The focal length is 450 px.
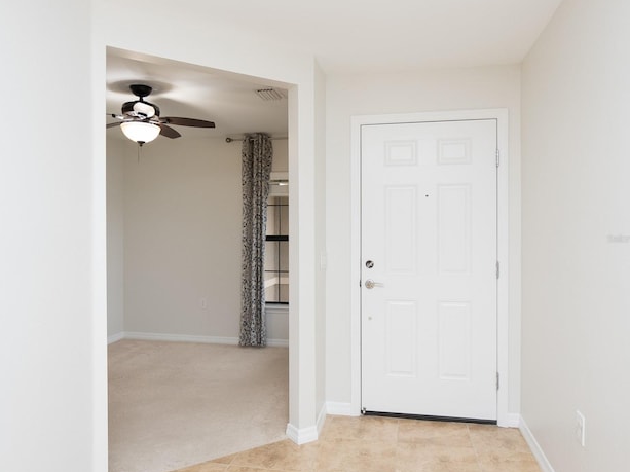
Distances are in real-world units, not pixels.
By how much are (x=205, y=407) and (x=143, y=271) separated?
2.79m

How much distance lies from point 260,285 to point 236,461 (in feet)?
9.09

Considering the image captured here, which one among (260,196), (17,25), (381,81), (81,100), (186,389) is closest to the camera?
(17,25)

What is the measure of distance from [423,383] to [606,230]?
1.80 metres

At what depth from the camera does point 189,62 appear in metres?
2.41

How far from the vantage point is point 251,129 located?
5.03m

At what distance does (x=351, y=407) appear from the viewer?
3185 millimetres

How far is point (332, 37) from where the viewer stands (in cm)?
259

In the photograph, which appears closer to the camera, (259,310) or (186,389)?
(186,389)

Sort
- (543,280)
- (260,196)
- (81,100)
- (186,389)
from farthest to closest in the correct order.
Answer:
(260,196) > (186,389) > (543,280) > (81,100)

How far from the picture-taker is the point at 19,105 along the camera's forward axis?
1.72 meters

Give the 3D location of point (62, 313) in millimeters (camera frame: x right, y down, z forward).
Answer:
(-1103, 337, 1957)

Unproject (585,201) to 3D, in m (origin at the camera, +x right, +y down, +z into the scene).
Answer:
(1.14, -0.15, 1.89)

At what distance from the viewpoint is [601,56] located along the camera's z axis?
173 centimetres

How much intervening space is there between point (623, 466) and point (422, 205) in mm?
1877

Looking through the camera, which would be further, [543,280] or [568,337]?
[543,280]

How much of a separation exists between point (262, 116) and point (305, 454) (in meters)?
3.12

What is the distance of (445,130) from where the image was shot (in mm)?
3073

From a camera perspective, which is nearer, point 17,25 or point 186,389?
point 17,25

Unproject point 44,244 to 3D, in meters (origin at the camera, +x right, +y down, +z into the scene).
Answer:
(-1.12, 0.03, 1.86)

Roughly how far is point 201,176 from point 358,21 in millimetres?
3535

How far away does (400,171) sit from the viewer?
314cm

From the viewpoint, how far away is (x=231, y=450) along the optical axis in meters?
2.67
